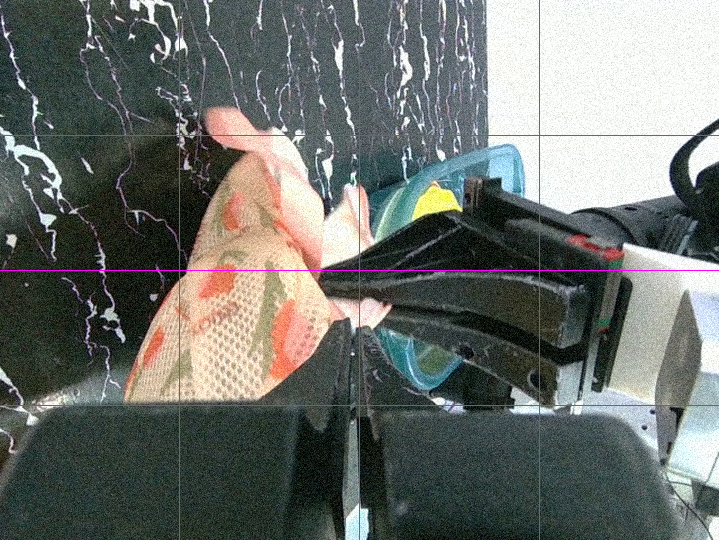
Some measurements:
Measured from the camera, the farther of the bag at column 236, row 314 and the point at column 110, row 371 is the point at column 110, row 371.
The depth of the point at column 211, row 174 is 33.3 cm.
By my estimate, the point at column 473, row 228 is 20.1 cm from the camera.
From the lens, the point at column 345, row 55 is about 43.6 cm away.
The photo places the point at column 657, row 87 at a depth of 63.2 cm.
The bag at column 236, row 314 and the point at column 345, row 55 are 36.2 cm apart.
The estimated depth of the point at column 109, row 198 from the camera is 27.7 cm.
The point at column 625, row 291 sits 15.6 cm from the camera.
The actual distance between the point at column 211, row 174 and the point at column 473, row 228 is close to 21.9 cm.
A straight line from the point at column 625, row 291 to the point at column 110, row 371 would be 30.2 cm long.
